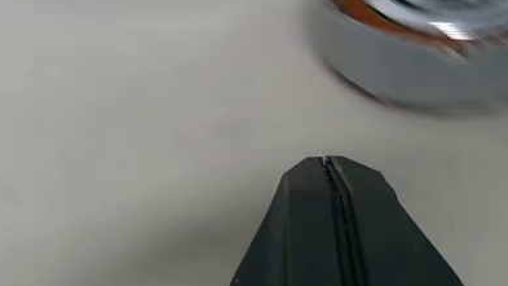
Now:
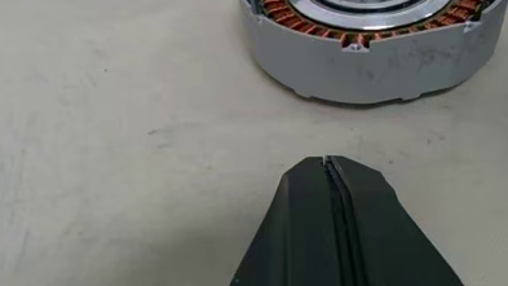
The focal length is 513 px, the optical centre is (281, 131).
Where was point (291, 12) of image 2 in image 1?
[369, 11]
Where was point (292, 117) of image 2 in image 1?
[363, 120]
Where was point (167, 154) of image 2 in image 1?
[231, 150]
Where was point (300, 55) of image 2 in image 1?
[378, 55]
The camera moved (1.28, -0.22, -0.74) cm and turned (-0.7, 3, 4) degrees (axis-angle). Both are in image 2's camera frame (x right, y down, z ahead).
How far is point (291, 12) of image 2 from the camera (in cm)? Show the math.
Match in image 1: (369, 11)
Lens distortion: small
Corrected for the turn = (369, 11) rotated by (0.7, -3, -4) degrees = (333, 0)
Parallax in x = 333 - 291 = 42 px
Pixels from centre = 333 - 281 = 52 px
Depth = (focal length · move right - pixels from centre · move ahead) / parallax = (513 · 1.28 - 52 · (-0.74)) / 42 = (656.64 - (-38.48)) / 42 = 695.12 / 42 = 16.6 cm
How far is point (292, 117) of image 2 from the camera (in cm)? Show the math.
Match in image 1: (363, 120)
Lens distortion: small
Corrected for the turn = (363, 120) rotated by (0.7, -3, -4) degrees = (335, 109)
Parallax in x = 335 - 292 = 43 px
Pixels from centre = 335 - 281 = 54 px
Depth = (focal length · move right - pixels from centre · move ahead) / parallax = (513 · 1.28 - 54 · (-0.74)) / 43 = (656.64 - (-39.96)) / 43 = 696.6 / 43 = 16.2 cm
